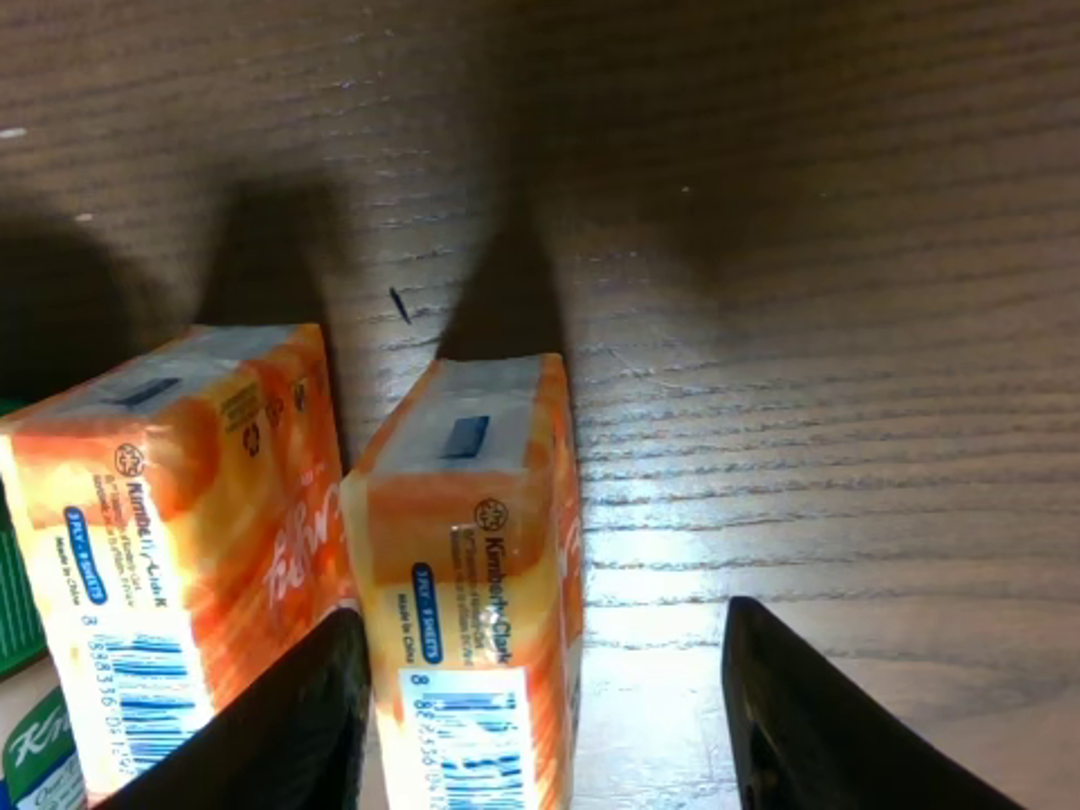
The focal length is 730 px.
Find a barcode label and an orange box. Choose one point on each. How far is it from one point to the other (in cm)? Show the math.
Barcode label: pixel (464, 707), depth ≈ 9.5 cm
Orange box: pixel (169, 471), depth ≈ 8.9 cm
Gap in the image plane ≈ 4.7 cm
Depth gap = 9.5 − 8.9 = 0.6 cm
Straight-line distance = √(gap in the image plane² + depth gap²) = √(4.7² + 0.6²) = 4.7 cm
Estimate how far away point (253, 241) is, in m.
0.13
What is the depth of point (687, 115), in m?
0.12
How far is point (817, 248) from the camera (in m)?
0.12
